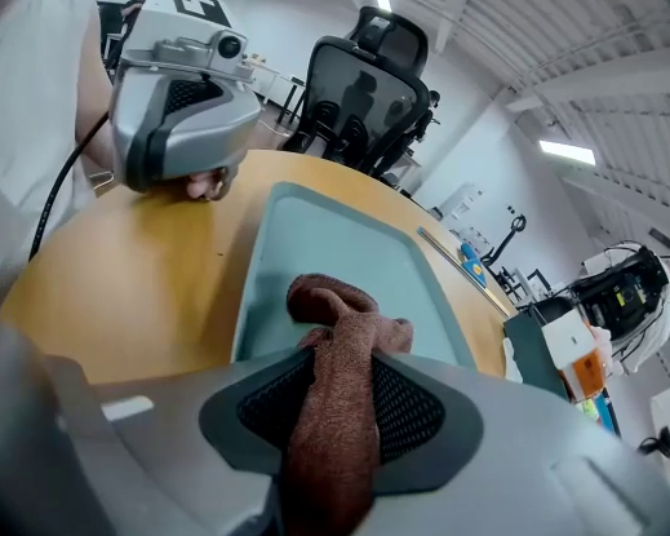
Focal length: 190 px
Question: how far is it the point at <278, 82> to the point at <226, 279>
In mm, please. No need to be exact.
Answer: It's about 4765 mm.

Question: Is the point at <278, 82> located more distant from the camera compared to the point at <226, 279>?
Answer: yes

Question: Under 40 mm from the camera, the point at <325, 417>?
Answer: no

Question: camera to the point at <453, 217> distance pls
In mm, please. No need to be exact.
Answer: Roughly 3472 mm from the viewpoint.

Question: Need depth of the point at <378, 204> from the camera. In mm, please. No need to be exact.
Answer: About 375 mm from the camera.

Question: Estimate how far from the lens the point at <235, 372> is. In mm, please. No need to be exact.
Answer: It's 73 mm away.

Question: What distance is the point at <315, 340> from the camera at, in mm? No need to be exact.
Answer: About 111 mm.

